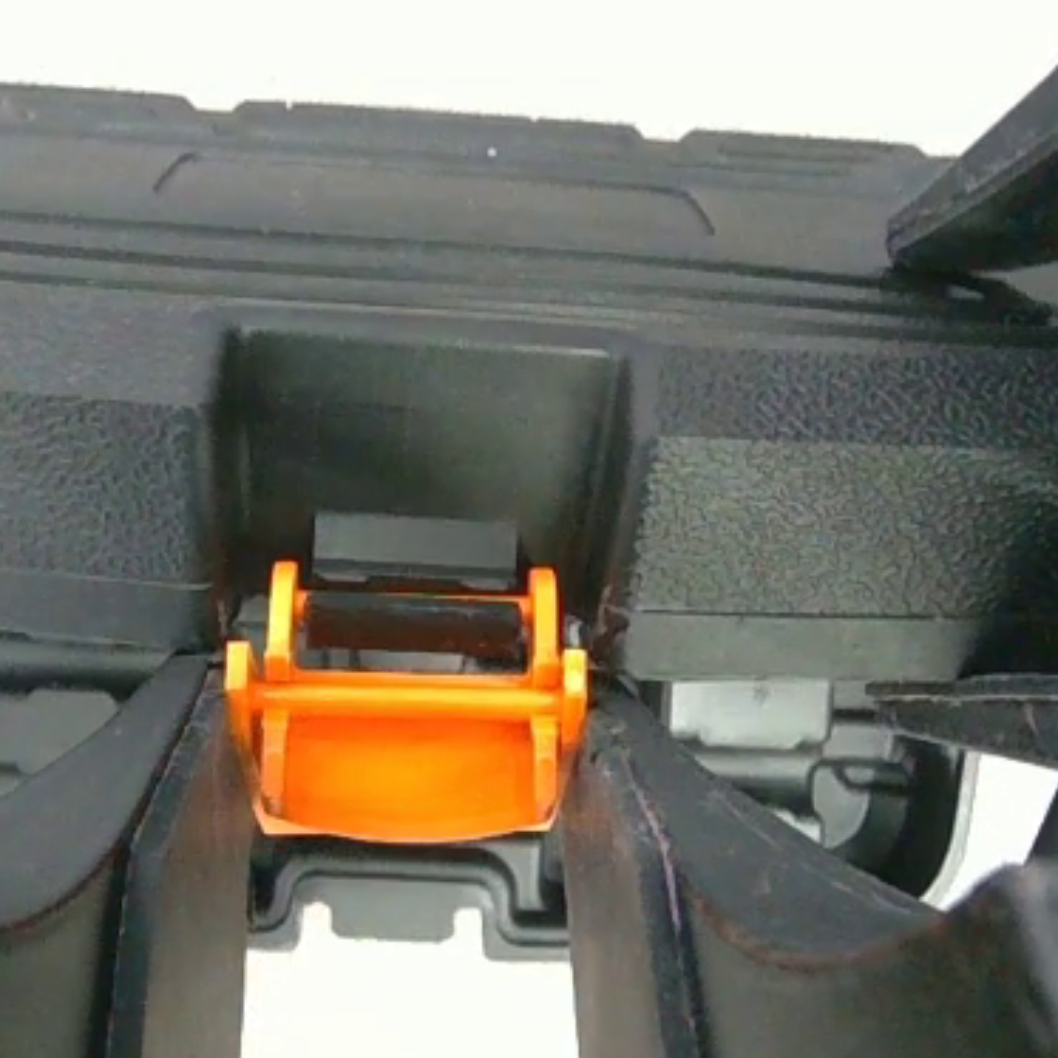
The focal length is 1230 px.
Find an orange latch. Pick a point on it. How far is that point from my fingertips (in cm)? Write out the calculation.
Where the fingertips would meet: pixel (418, 685), depth ≈ 14.9 cm
Orange latch: pixel (390, 755), depth ≈ 12.5 cm
Ahead = object depth - fingertip depth = 12.5 - 14.9 = -2.4 cm
Right of the fingertips ≈ -0.2 cm
Down from the fingertips ≈ 0.4 cm
Straight-line distance = √(ahead² + right² + down²) = √((-2.4)² + (-0.2)² + 0.4²) = 2.4 cm
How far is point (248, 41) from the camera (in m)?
0.291
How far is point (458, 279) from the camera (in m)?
0.135
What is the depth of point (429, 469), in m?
0.127
